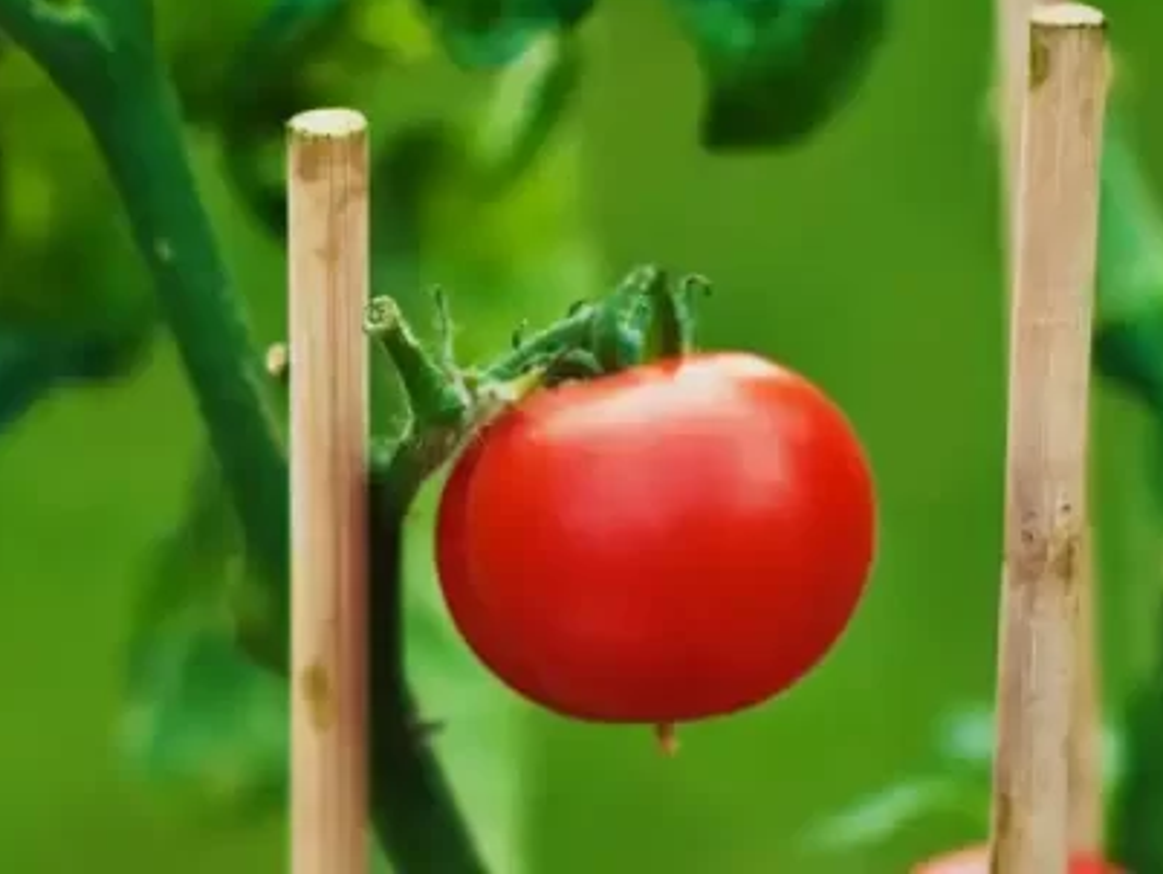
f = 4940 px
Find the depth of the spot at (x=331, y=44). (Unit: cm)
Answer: 72.9cm
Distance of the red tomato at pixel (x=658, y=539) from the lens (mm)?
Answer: 596mm
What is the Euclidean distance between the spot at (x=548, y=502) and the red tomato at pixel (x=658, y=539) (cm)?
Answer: 1.4cm
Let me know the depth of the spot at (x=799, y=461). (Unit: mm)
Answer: 607mm
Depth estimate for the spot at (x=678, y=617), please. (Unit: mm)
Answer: 600mm
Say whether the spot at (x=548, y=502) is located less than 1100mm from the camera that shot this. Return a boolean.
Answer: True
